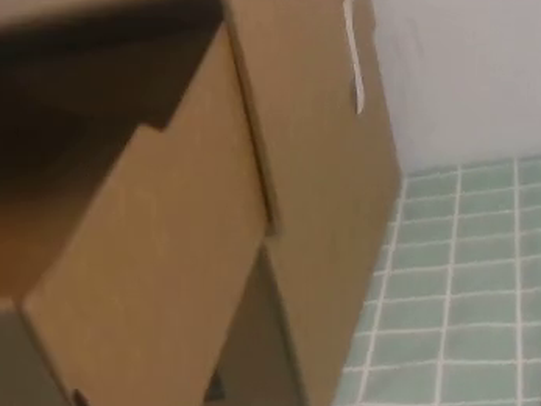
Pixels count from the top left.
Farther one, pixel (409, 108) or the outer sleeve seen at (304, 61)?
Pixel (409, 108).
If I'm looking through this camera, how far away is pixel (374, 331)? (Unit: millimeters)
597 mm.
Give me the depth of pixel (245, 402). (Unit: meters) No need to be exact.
0.53 m.
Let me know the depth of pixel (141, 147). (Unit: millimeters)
362 mm.
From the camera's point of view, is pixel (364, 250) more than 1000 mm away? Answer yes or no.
No.
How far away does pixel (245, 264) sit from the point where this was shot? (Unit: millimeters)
452 mm.
